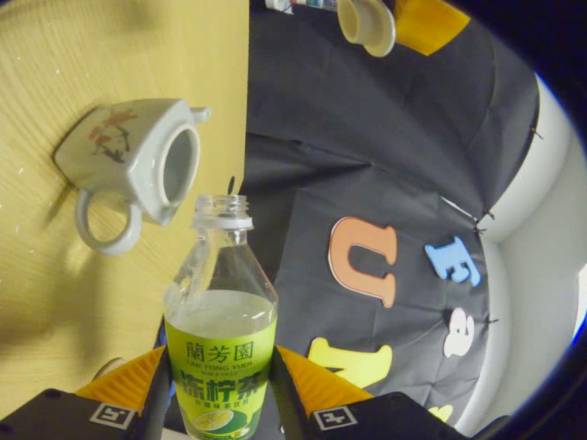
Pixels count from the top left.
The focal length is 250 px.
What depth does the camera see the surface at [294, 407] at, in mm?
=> 70 millimetres
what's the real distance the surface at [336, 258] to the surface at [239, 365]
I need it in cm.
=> 72.0 centimetres
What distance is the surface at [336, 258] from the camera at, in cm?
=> 78.9 centimetres
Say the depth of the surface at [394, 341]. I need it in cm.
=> 69.9 centimetres
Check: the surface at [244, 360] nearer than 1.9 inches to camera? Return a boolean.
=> false
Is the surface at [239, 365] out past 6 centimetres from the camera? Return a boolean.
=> true
